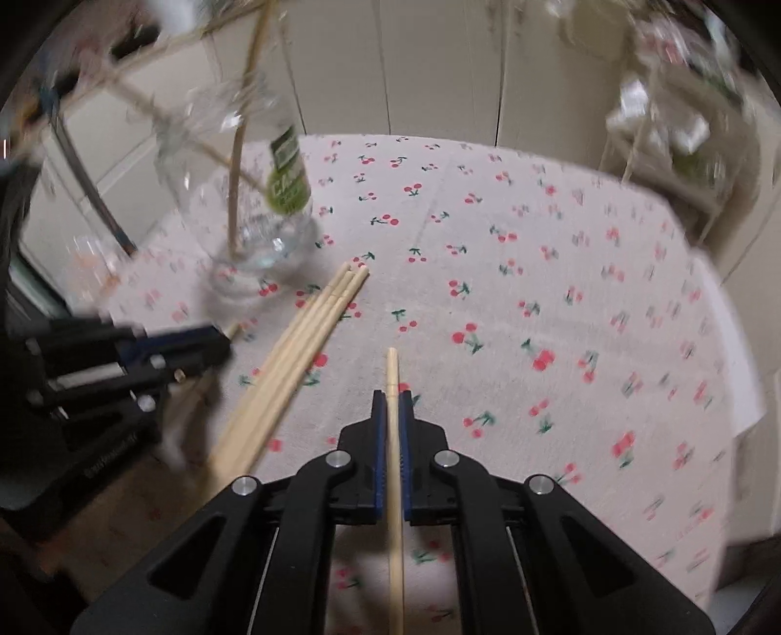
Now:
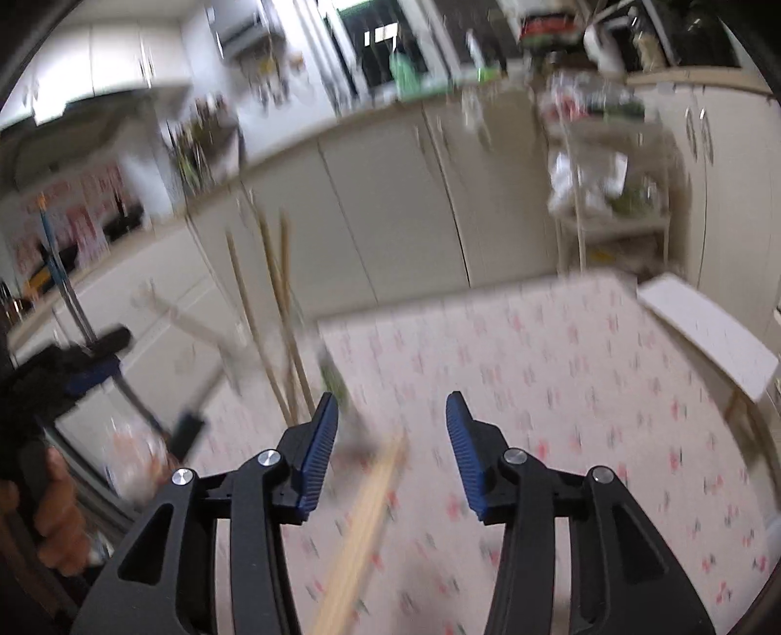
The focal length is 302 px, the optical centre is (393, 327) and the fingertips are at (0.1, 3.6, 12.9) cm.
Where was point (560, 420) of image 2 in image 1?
[575, 329]
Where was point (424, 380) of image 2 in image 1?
[413, 213]
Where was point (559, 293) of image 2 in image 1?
[607, 187]
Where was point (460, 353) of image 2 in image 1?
[469, 198]
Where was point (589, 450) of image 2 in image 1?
[601, 384]
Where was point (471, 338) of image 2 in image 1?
[489, 188]
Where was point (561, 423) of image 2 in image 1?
[576, 334]
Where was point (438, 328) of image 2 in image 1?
[451, 163]
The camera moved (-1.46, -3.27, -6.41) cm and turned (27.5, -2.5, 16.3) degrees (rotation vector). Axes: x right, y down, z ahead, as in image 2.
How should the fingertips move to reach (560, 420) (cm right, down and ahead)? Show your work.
Match in image 1: (575, 329)
Lens distortion: too large to triangulate
Estimated depth ≈ 19.1 cm
Right of the camera ≈ 12.4 cm
Down from the camera ≈ 6.9 cm
From the fingertips = (right, down, depth) − fingertips = (12.4, 6.9, 19.1) − (0.1, 3.6, 12.9) = (12.3, 3.3, 6.2) cm
Between the fingers? no
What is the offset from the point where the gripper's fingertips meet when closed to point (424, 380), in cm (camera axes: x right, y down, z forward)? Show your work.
Match in image 1: (413, 213)
Lens distortion: too large to triangulate
Estimated depth ≈ 27.7 cm
Right of the camera = (x − centre x) × depth / focal length = (424 − 393) × 27.7 / 302 = 2.8 cm
Down from the camera = (y − centre y) × depth / focal length = (380 − 327) × 27.7 / 302 = 4.9 cm
From the fingertips = (right, down, depth) − fingertips = (2.8, 4.9, 27.7) − (0.1, 3.6, 12.9) = (2.7, 1.3, 14.8) cm
Between the fingers? no
